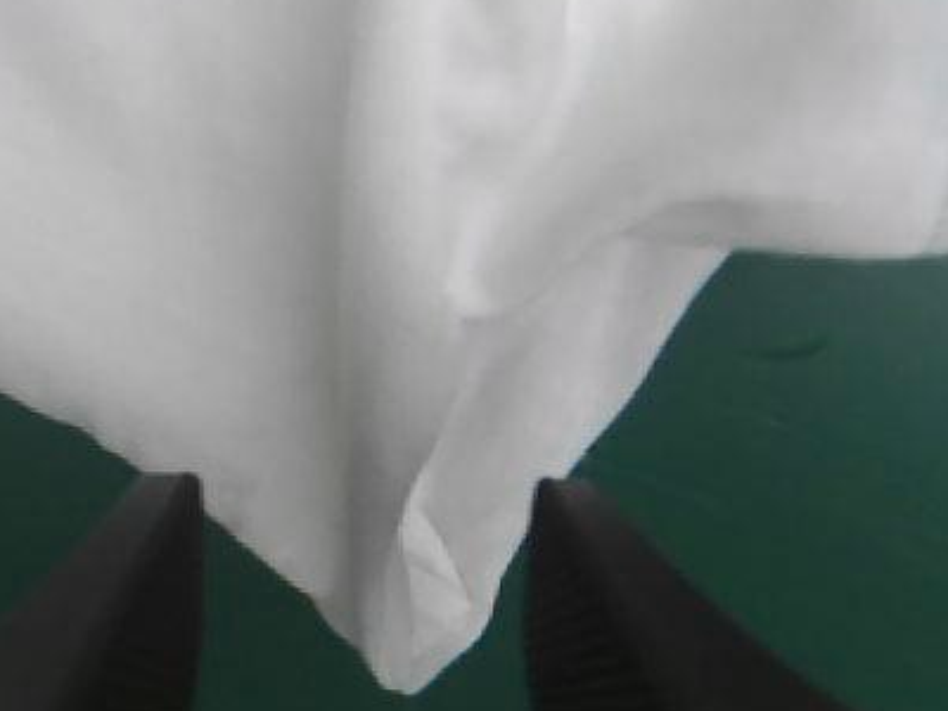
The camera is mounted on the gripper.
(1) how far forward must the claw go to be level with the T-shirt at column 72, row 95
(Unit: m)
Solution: Still 0.045 meters.
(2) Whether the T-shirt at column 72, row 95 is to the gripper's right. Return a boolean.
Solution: False
